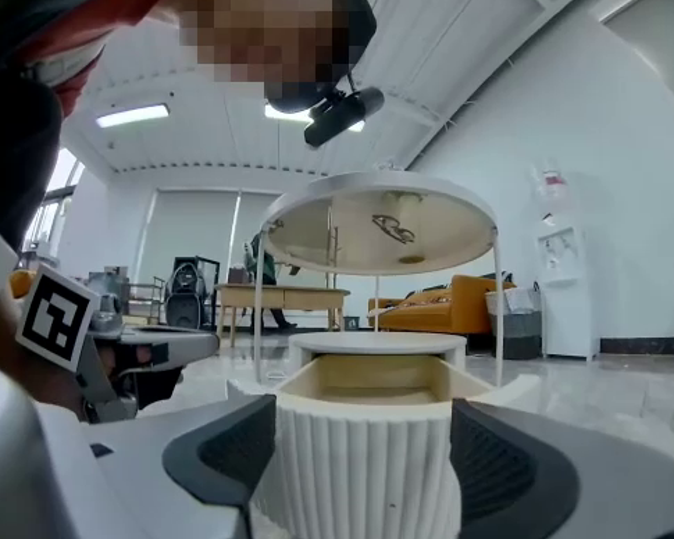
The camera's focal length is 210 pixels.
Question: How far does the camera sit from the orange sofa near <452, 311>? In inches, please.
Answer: The distance between the lens and the orange sofa near <452, 311> is 48.9 inches.

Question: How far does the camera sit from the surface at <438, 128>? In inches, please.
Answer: The distance between the lens and the surface at <438, 128> is 94.8 inches.

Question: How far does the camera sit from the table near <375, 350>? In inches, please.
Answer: The distance between the lens and the table near <375, 350> is 12.3 inches.

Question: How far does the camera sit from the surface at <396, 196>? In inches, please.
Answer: The distance between the lens and the surface at <396, 196> is 12.9 inches.

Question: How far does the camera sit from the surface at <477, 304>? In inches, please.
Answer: The distance between the lens and the surface at <477, 304> is 48.6 inches.

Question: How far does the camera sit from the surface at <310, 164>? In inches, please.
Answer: The distance between the lens and the surface at <310, 164> is 148.1 inches.

